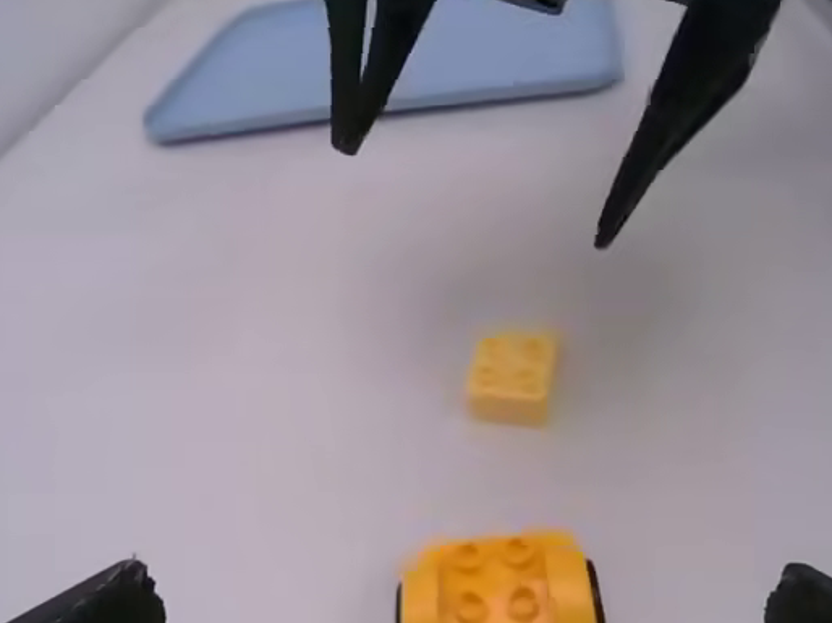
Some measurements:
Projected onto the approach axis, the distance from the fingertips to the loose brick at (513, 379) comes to 15.0 centimeters.
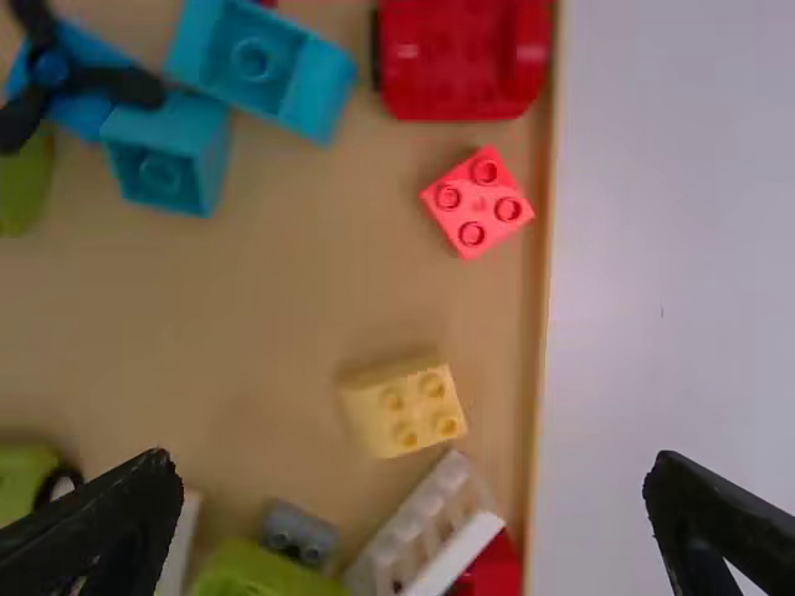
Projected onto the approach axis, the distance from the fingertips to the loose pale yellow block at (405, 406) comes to 8.7 centimeters.
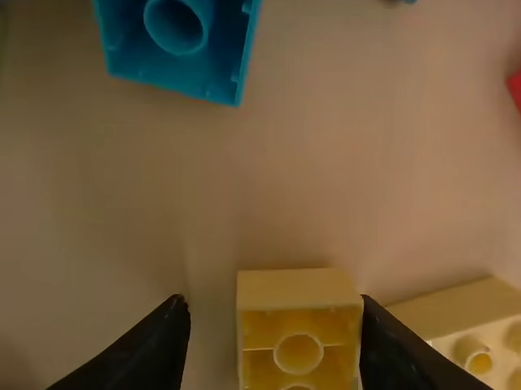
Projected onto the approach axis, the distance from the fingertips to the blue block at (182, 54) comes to 0.5 centimeters.
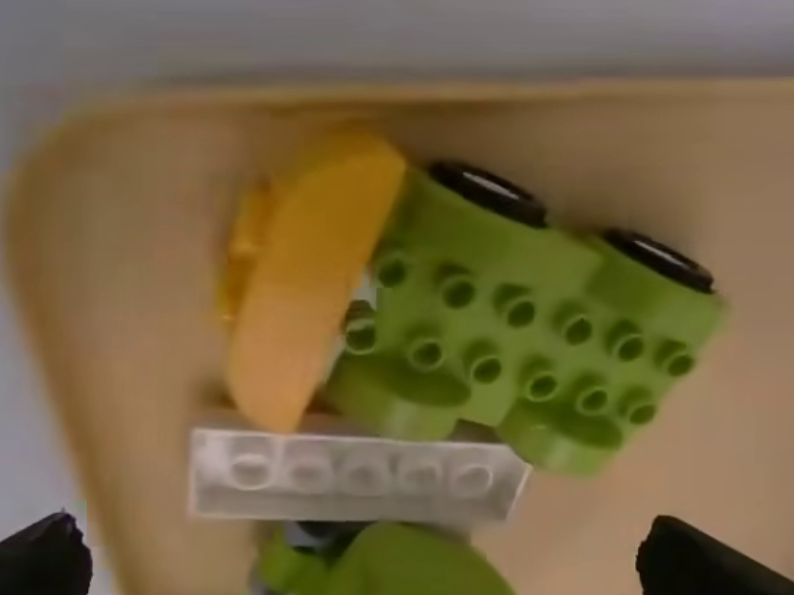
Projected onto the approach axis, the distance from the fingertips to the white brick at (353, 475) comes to 6.0 centimeters.
